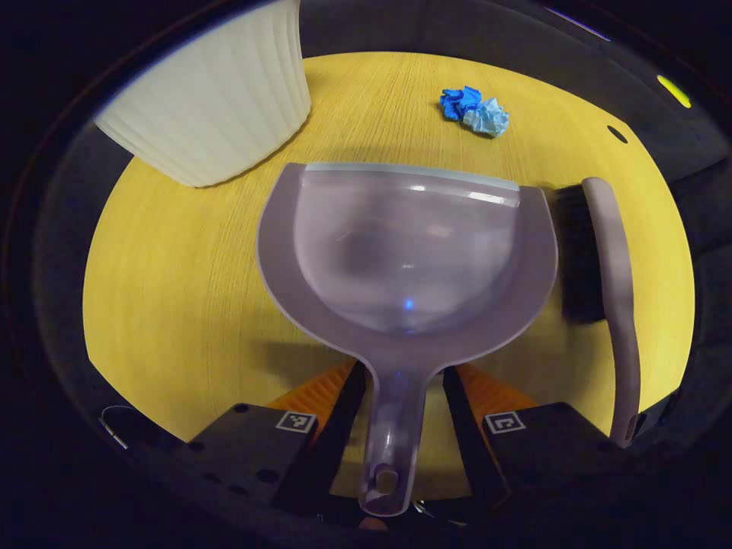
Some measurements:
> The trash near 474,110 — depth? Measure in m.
0.168 m.
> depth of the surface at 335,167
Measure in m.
0.159 m.
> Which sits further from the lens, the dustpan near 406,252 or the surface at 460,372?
The dustpan near 406,252.
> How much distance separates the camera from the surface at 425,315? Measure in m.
0.147 m.
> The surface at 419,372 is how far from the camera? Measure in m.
0.107 m.
